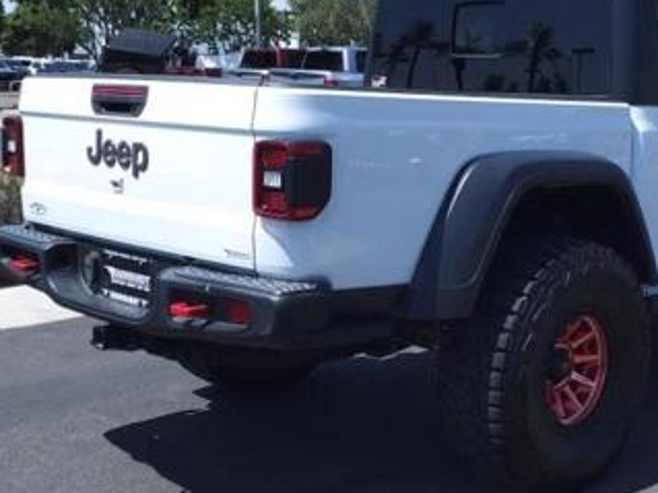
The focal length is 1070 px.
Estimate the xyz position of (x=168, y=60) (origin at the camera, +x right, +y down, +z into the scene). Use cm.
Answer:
(-72, -84, 493)

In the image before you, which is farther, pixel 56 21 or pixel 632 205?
pixel 56 21

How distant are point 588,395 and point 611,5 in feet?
5.27

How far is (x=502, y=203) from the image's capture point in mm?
3609

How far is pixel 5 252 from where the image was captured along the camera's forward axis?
456 centimetres

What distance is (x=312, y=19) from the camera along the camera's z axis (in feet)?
206

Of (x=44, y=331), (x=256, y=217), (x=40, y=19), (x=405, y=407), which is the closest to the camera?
(x=256, y=217)

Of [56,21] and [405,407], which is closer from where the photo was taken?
[405,407]

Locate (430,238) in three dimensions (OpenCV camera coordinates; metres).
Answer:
(0.34, -0.03, 3.61)

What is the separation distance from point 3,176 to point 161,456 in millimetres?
4232

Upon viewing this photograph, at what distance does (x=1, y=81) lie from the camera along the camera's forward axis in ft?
191

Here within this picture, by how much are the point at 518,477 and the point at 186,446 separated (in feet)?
5.06

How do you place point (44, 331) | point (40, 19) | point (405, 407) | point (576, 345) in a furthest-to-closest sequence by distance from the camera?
point (40, 19), point (44, 331), point (405, 407), point (576, 345)

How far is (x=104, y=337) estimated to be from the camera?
423 centimetres

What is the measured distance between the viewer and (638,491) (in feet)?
13.4

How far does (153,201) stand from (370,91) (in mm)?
902

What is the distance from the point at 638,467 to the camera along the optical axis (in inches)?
172

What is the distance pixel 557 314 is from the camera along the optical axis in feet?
12.5

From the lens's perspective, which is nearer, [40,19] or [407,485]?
[407,485]

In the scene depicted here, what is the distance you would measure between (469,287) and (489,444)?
60 cm

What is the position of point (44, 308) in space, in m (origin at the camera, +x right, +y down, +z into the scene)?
(-1.88, 0.41, 7.42)

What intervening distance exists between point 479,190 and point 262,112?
2.60 ft

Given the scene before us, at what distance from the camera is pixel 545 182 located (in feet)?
12.3
